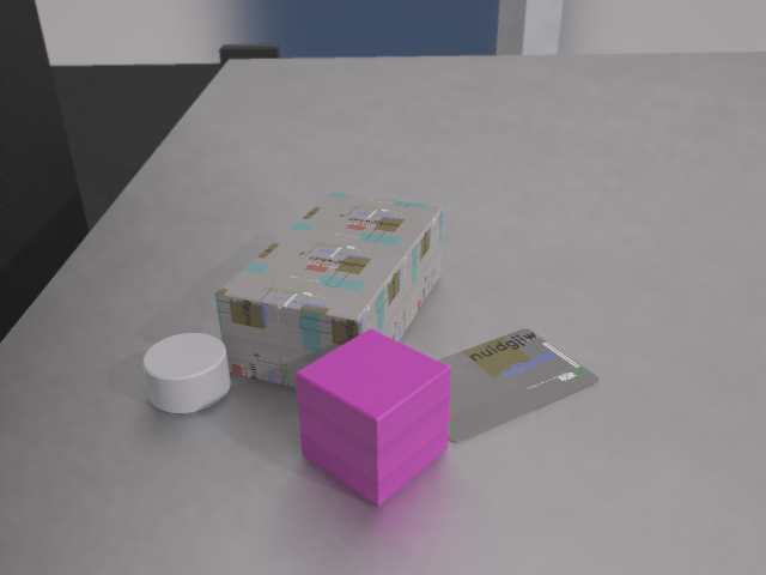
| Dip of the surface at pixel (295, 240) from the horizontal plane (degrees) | 0 |
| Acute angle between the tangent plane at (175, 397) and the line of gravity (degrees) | 0 |
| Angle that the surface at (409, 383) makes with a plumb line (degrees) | 90 |
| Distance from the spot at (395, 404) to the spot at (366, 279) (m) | 0.09 |
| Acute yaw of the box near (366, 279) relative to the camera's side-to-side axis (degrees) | 70 |
